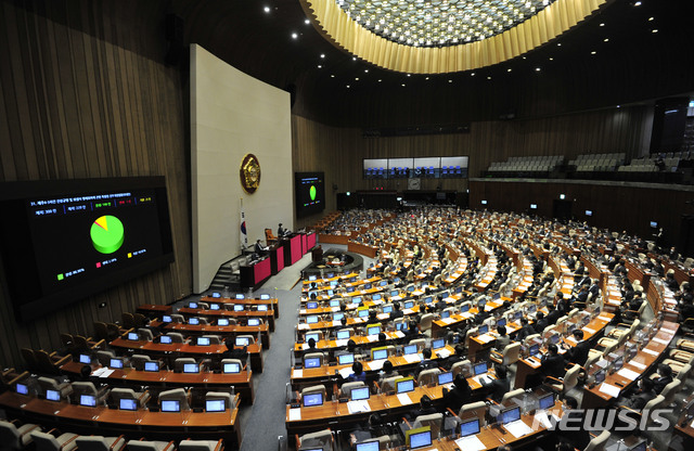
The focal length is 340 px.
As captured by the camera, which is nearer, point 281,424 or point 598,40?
point 281,424

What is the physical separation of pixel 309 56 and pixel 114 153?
14595 mm

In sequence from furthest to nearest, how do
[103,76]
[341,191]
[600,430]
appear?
[341,191], [103,76], [600,430]

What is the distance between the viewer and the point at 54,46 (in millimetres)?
9500

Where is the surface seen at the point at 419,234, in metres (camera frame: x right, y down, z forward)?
(5.01, 0.64, 23.36)

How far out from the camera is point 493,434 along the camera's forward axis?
17.7 ft

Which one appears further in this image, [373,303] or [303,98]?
[303,98]

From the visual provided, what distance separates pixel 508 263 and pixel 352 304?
824 cm

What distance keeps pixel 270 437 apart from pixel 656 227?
2100cm

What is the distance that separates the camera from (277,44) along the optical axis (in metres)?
19.1

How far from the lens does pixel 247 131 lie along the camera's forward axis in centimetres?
1845

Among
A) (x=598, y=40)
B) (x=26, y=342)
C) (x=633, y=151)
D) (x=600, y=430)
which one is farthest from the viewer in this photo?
(x=633, y=151)

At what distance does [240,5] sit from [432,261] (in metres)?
14.4

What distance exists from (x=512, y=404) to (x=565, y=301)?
5.34 meters

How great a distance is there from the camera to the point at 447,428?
5352mm

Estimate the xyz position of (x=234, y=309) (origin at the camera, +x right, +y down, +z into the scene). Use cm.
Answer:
(-385, 289, 1155)

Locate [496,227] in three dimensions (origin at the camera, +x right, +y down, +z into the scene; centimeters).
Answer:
(1073, 12, 2422)

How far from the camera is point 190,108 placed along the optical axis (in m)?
14.4

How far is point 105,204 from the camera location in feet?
35.4

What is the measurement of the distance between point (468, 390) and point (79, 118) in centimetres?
1271

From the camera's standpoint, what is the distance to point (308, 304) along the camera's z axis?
446 inches

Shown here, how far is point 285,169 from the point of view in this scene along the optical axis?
75.4ft

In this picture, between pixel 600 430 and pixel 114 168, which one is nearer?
pixel 600 430
